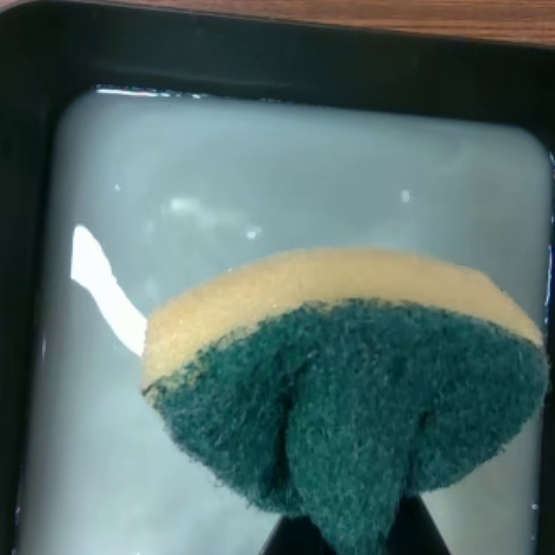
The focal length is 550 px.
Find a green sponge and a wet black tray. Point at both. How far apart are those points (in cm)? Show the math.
Green sponge: pixel (356, 396), depth: about 7.2 cm
Wet black tray: pixel (51, 49), depth: about 16.1 cm
Gap across the image: about 12.6 cm
Depth gap = 16.1 - 7.2 = 8.9 cm
Distance = sqrt(gap across the image^2 + depth gap^2) = sqrt(12.6^2 + 8.9^2) = 15.4 cm
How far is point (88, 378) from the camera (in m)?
0.182
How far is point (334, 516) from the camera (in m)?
0.074
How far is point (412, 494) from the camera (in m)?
0.081
